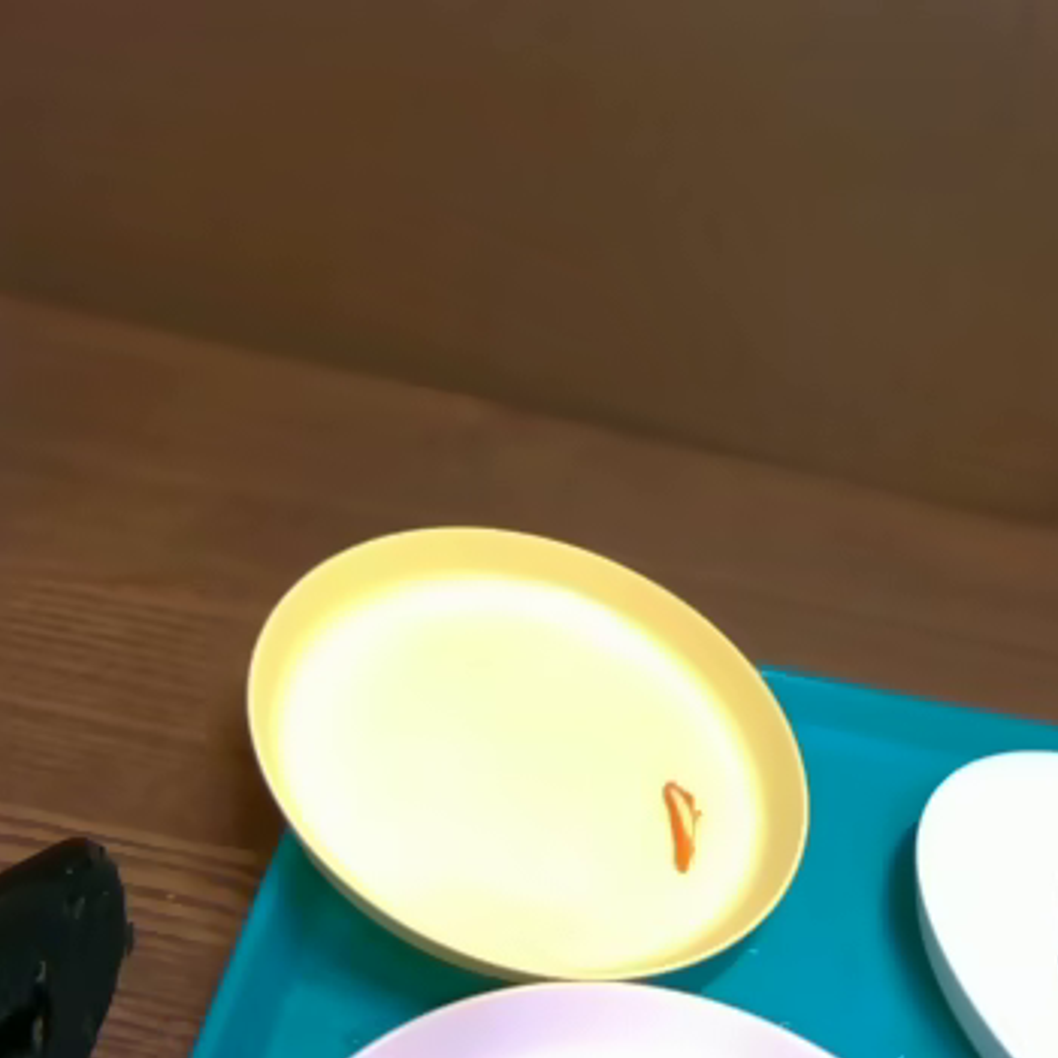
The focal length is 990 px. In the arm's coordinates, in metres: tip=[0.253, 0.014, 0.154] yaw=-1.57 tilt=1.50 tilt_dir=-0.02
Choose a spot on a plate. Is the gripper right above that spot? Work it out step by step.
Plate: pixel (527, 754)
Spot straight below the gripper: below the image
Gap right in the image ~ 0.013 m
Gap up in the image ~ 0.189 m
Image right, in the arm's axes = (cos(yaw), sin(yaw)) = (cos(-1.57), sin(-1.57)) = (0.001, -1.000)
Image up, in the arm's axes = (-sin(yaw), cos(yaw)) = (1.000, 0.001)
Move = gap right * image right + gap up * image up = 0.013 * (0.001, -1.000) + 0.189 * (1.000, 0.001) = (0.189, -0.013) m
New position = tip + move = (0.253, 0.014) + (0.189, -0.013) = (0.442, 0.001) m
Length of the move = sqrt(0.189**2 + (-0.013)**2) = 0.189 m
Lined up (within 0.02 m)? 0.189 >= 0.02, so no
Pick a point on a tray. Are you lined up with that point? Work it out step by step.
Tray: pixel (327, 980)
Spot straight below the gripper: below the image
Gap right in the image ~ -0.033 m
Gap up in the image ~ 0.100 m
Image right, in the arm's axes = (cos(yaw), sin(yaw)) = (cos(-1.57), sin(-1.57)) = (0.001, -1.000)
Image up, in the arm's axes = (-sin(yaw), cos(yaw)) = (1.000, 0.001)
Move = gap right * image right + gap up * image up = -0.033 * (0.001, -1.000) + 0.100 * (1.000, 0.001) = (0.100, 0.033) m
New position = tip + move = (0.253, 0.014) + (0.100, 0.033) = (0.353, 0.047) m
Length of the move = sqrt(0.100**2 + 0.033**2) = 0.105 m
Lined up (within 0.02 m)? 0.105 >= 0.02, so no
